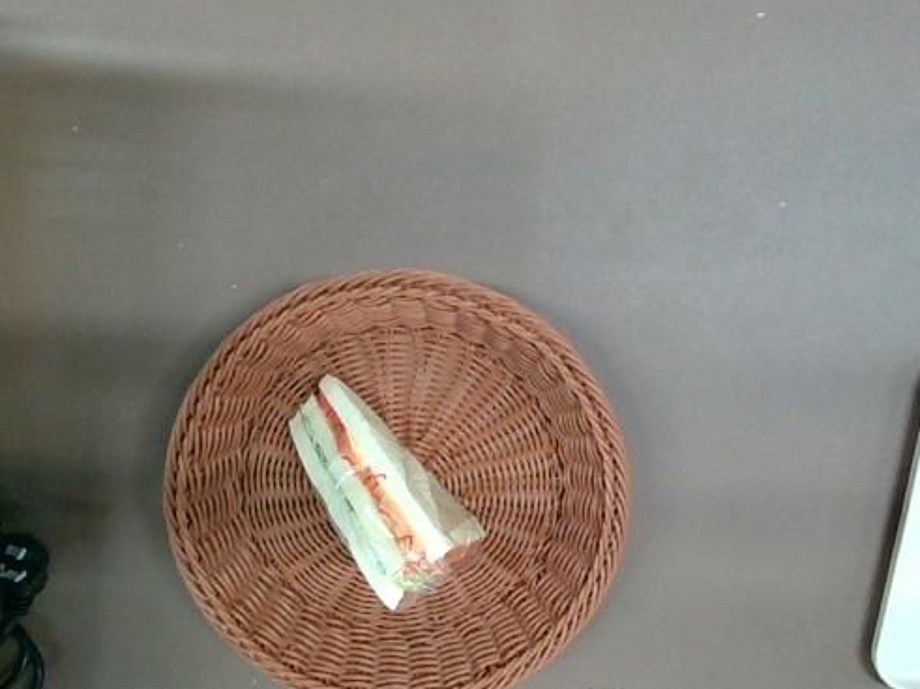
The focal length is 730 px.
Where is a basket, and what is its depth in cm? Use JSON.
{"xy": [242, 573], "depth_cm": 49.1}
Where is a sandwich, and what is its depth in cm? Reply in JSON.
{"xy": [379, 493], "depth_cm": 41.5}
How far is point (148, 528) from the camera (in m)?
0.512
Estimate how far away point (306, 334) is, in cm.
46.3
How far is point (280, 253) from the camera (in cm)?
48.1
